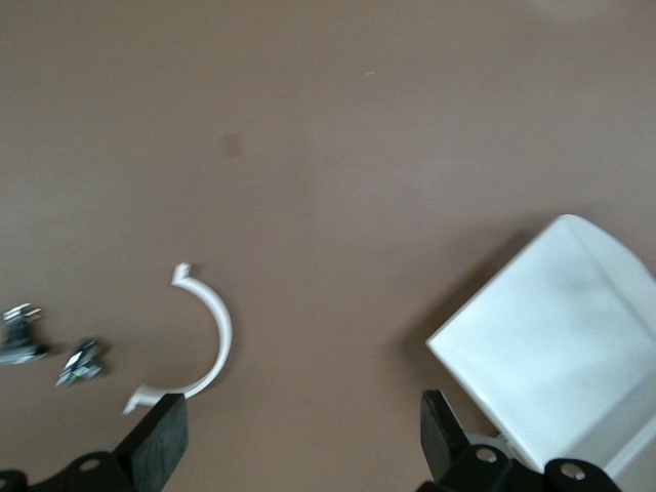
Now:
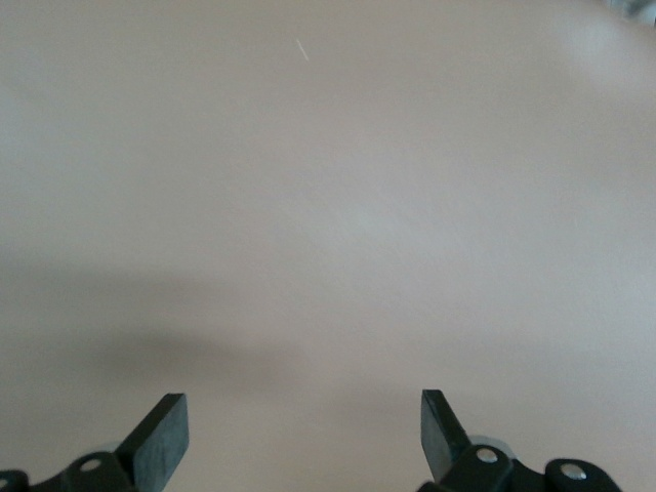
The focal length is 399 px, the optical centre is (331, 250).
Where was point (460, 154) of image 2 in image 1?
[487, 101]
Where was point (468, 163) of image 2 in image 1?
[494, 105]
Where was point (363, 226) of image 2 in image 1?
[442, 167]
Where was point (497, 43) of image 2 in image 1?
[487, 20]
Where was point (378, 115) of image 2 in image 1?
[429, 96]
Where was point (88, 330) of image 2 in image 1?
[309, 280]
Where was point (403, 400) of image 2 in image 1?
[501, 267]
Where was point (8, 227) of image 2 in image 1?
[250, 235]
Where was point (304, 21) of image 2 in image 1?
[367, 55]
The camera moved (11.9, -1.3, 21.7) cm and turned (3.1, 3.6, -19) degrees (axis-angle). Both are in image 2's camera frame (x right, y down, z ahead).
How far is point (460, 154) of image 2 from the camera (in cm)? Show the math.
In image 1: (487, 101)
Lens distortion: small
Corrected for the turn = (487, 101) rotated by (-3.1, -3.6, 19) degrees = (492, 180)
Disparity in x = 492 - 460 = 32 px
Pixels from centre = 492 - 331 = 161 px
Depth = (focal length × move right - pixels from centre × move ahead) / disparity = (399 × 11.9 - 161 × 21.7) / 32 = (4748.1 - 3493.7) / 32 = 1254.4 / 32 = 39.2 cm
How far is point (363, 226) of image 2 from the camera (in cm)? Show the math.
In image 1: (442, 167)
Lens distortion: small
Corrected for the turn = (442, 167) rotated by (-3.1, -3.6, 19) degrees = (432, 226)
Disparity in x = 432 - 363 = 69 px
Pixels from centre = 432 - 331 = 101 px
Depth = (focal length × move right - pixels from centre × move ahead) / disparity = (399 × 11.9 - 101 × 21.7) / 69 = (4748.1 - 2191.7) / 69 = 2556.4 / 69 = 37.0 cm
